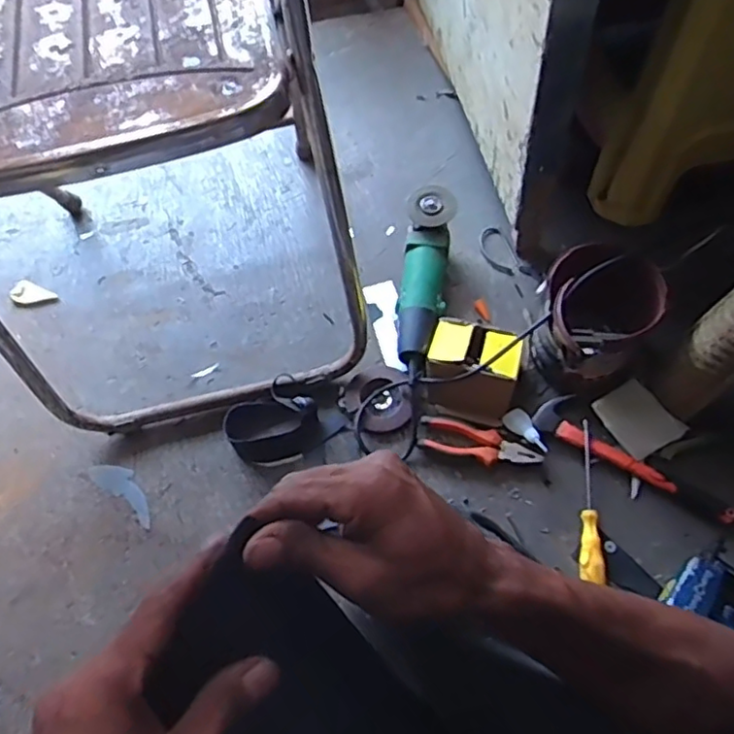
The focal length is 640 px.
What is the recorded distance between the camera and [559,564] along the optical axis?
2.572 ft

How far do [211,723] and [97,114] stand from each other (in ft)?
1.691

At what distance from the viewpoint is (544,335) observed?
0.839 meters

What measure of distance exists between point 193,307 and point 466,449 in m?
0.461

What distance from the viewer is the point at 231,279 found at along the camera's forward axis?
3.242 feet

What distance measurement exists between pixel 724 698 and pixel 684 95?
74.1 cm

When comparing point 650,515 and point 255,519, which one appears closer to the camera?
point 255,519

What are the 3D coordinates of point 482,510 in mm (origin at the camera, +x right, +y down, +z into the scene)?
(147, 183, 811)

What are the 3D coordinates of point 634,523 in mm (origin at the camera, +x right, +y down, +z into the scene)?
(340, 199, 808)

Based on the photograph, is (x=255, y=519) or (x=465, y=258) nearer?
(x=255, y=519)

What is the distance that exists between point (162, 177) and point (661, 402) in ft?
2.827

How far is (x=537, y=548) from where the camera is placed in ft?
2.603

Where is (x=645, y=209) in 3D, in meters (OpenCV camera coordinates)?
(0.417, -0.237, 0.953)

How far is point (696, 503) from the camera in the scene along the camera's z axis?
0.799 meters

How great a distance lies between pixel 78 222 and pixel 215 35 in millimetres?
567

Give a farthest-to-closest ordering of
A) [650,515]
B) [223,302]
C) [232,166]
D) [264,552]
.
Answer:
[232,166], [223,302], [650,515], [264,552]

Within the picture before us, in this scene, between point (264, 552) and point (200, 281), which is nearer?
point (264, 552)

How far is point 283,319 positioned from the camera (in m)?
0.947

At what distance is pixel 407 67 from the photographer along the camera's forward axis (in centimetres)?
116.4

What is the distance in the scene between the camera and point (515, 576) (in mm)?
332

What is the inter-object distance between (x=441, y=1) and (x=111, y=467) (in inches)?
34.36

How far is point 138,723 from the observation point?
25.6 centimetres

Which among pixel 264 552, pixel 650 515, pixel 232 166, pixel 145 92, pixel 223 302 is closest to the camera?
pixel 264 552
